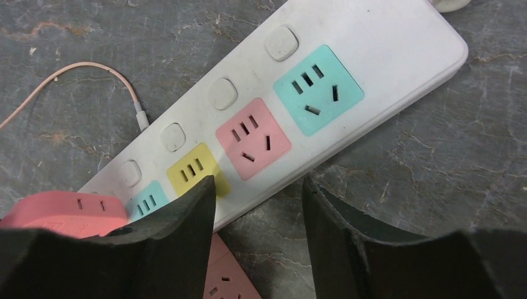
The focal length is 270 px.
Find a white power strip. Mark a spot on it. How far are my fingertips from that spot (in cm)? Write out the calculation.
Where the fingertips would meet: at (259, 180), depth ≈ 15.0 cm
White power strip: at (341, 59), depth ≈ 12.2 cm
Ahead = object depth - fingertip depth = 12.2 - 15.0 = -2.8 cm
Right of the fingertips ≈ 3.8 cm
Down from the fingertips ≈ -5.8 cm
Total distance = √(ahead² + right² + down²) = √((-2.8)² + 3.8² + (-5.8)²) = 7.5 cm
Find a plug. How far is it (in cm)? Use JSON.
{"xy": [79, 215], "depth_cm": 14.0}
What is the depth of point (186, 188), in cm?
15.8
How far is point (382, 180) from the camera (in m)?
0.15
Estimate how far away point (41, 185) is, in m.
0.26
